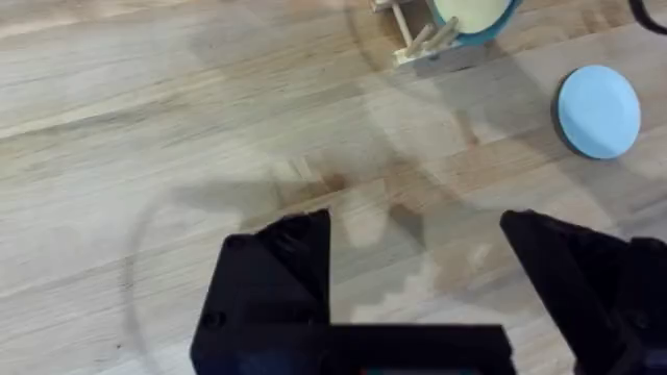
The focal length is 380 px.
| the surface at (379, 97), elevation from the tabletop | 0 millimeters |
